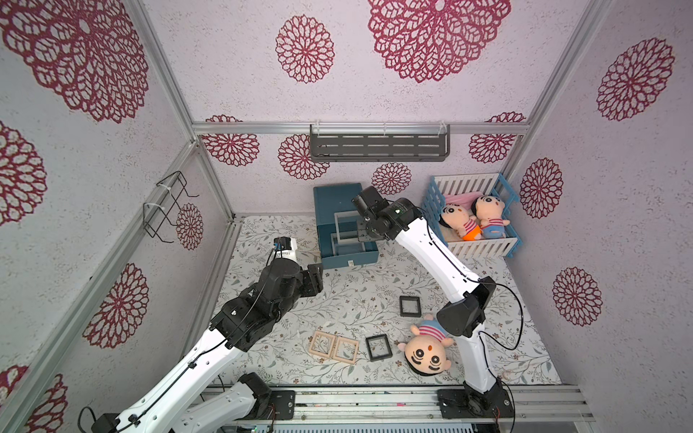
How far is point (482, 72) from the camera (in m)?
0.834
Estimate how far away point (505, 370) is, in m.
0.819
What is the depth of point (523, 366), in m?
0.830
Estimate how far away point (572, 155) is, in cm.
80.8
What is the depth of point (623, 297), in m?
0.660
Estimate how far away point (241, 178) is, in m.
1.125
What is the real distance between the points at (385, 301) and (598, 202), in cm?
67.6
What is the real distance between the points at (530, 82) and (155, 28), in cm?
112.9
